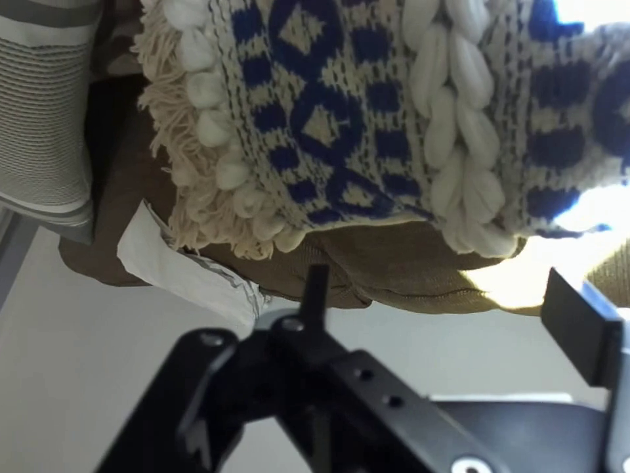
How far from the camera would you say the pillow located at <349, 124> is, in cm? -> Roughly 21 cm
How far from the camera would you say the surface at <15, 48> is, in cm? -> Roughly 39 cm
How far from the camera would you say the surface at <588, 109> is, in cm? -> Roughly 15 cm
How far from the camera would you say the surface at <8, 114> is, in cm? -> Roughly 46 cm
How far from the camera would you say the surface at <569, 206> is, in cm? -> Roughly 17 cm
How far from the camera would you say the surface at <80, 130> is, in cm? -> Roughly 55 cm
